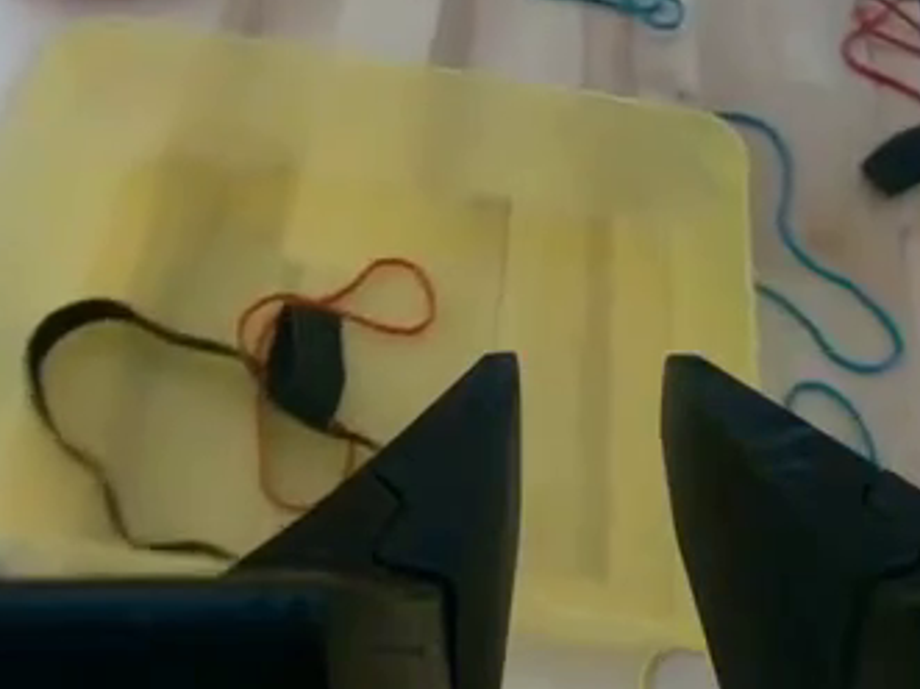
Should the hand be moved left or right to match up with the translucent yellow bin at [212, 168]? Answer in JSON.
Answer:
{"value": "left"}
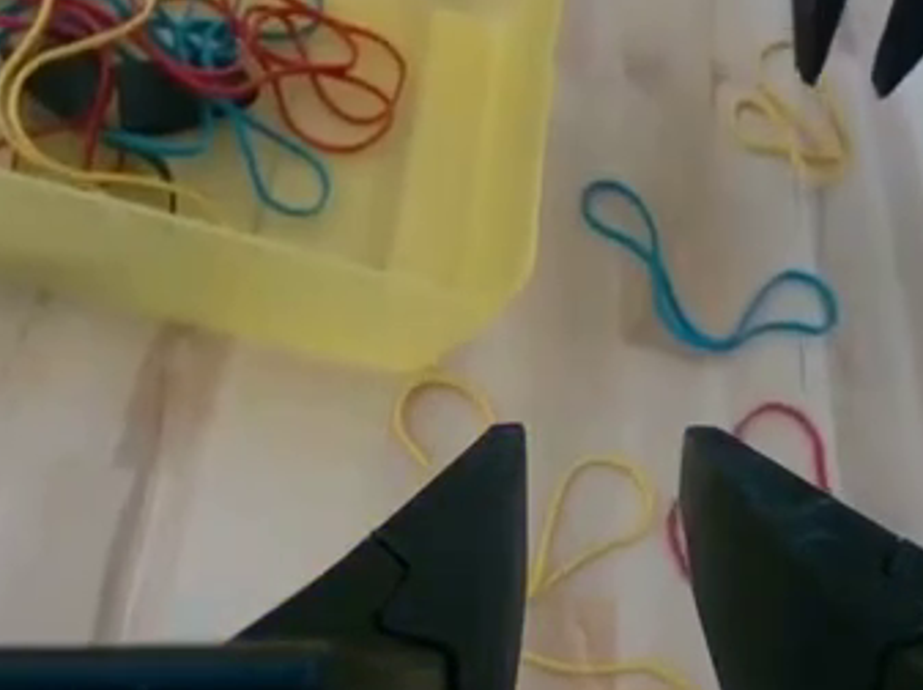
Should the hand be moved left or right to match up with the translucent yellow bin at [371, 283]? Answer in JSON.
Answer:
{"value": "left"}
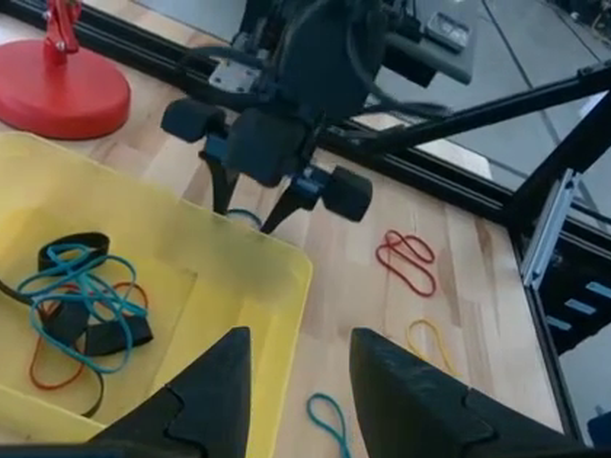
Should the hand be moved left or right to match up with the translucent yellow bin at [25, 195]? Answer in JSON.
Answer:
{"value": "left"}
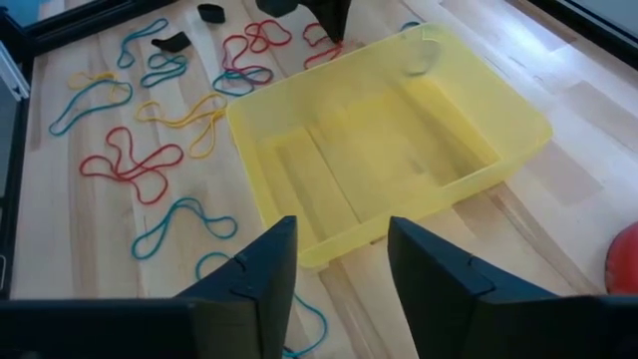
Should the hand be moved left or right to match up with the translucent yellow bin at [391, 131]? Answer in JSON.
Answer:
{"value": "right"}
